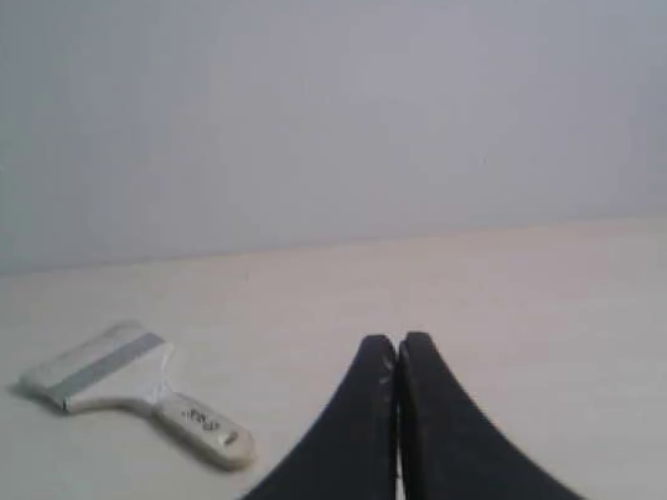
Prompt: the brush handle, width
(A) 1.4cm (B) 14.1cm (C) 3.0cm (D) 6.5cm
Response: C

